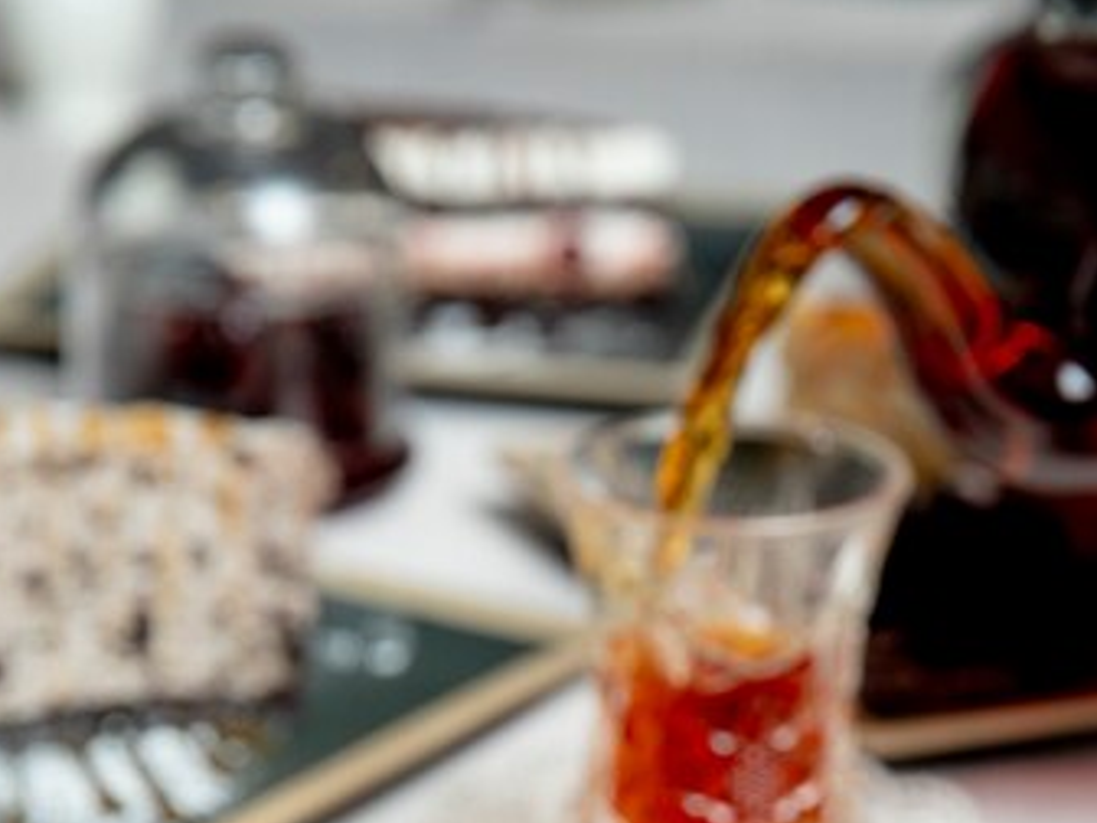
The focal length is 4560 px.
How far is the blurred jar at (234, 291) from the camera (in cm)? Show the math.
Opposite edges: (228, 33), (364, 491)
Actual size: about 10.7 cm
Size in the image = sqrt((364 - 228)^2 + (491 - 33)^2) = 478 px
Distance = focal length * actual size / size in the image = 4560 * 10.7 / 478 = 102.1 cm
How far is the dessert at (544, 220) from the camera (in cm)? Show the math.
Opposite edges: (375, 172), (681, 172)
Actual size: about 7.7 cm
Size in the image = 681 - 375 = 306 px
Distance = focal length * actual size / size in the image = 4560 * 7.7 / 306 = 114.7 cm
